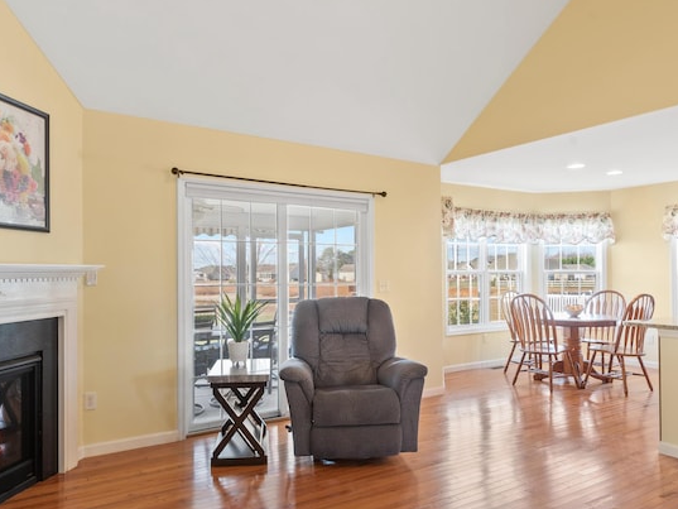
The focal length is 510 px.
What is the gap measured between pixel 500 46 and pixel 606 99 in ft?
3.03

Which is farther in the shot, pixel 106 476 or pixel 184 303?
pixel 184 303

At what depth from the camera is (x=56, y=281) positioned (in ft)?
9.87

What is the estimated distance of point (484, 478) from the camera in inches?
118

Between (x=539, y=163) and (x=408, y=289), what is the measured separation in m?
1.88

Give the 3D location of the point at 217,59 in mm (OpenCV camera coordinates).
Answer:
(-825, -1320, 3449)

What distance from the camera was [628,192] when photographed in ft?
22.7

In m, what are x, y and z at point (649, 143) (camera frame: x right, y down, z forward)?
(2.68, -0.96, 4.53)

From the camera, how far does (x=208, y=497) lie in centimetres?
273

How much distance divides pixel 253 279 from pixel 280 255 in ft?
1.04

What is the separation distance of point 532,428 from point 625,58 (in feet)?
9.29

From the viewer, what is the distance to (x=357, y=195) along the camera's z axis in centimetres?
467

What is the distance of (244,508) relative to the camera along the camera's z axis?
2583mm

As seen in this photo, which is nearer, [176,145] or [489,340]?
[176,145]

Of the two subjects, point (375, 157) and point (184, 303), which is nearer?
point (184, 303)

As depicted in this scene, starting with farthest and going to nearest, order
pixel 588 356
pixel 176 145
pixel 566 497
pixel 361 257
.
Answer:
pixel 588 356
pixel 361 257
pixel 176 145
pixel 566 497

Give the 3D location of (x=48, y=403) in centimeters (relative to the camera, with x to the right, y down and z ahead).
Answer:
(-176, 90, 302)

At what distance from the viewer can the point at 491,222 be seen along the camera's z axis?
6608mm

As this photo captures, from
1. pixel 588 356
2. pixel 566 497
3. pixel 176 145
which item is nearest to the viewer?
pixel 566 497

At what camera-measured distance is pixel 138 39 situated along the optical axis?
3.13m

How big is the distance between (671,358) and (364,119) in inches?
112

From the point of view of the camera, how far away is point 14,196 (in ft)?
9.10

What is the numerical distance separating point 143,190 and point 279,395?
78.6 inches
